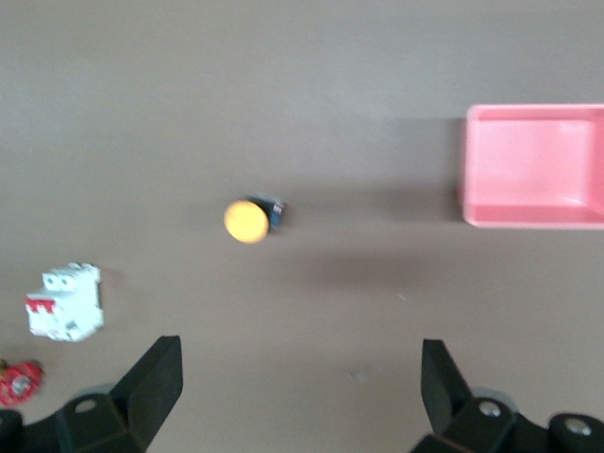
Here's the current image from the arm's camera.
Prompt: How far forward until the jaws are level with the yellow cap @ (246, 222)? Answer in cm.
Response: about 21.6 centimeters

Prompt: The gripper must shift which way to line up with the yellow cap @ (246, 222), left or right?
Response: left

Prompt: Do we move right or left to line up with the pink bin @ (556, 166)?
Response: right

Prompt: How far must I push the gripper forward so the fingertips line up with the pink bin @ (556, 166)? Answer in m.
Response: about 0.270 meters

